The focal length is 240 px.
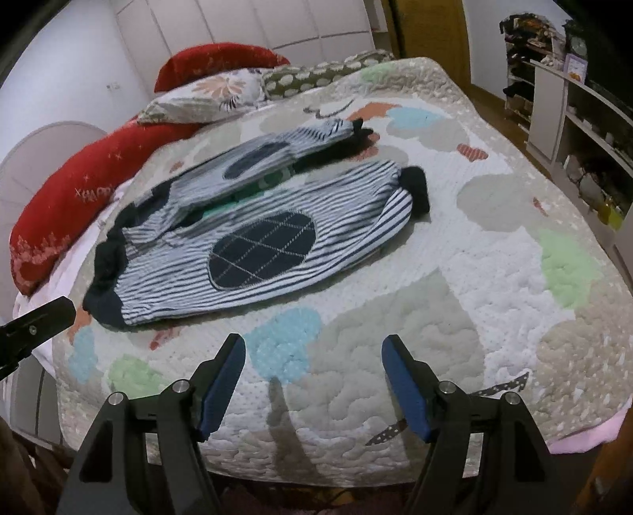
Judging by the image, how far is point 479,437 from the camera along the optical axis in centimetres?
9.7

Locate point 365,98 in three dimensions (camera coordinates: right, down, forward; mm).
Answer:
(109, -362, 404)

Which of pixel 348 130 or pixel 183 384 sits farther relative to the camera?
pixel 348 130

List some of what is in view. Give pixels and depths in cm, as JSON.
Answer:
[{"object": "quilted bedspread", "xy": [435, 309], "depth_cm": 14.7}]

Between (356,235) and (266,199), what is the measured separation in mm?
116

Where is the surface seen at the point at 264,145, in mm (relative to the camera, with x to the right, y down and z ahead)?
(-77, -201, 341)

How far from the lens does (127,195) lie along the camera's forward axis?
1.564 feet

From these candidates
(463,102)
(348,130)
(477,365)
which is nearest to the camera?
(477,365)

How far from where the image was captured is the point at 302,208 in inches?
9.22

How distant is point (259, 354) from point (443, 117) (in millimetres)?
418

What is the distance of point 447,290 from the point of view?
0.152 m

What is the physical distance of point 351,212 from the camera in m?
0.198

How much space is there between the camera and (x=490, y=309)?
0.135 metres

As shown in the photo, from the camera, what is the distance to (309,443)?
13.1cm

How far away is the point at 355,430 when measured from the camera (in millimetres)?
127

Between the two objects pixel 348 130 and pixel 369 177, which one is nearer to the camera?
pixel 369 177

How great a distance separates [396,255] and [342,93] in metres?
0.508

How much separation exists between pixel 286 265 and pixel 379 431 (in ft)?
0.464
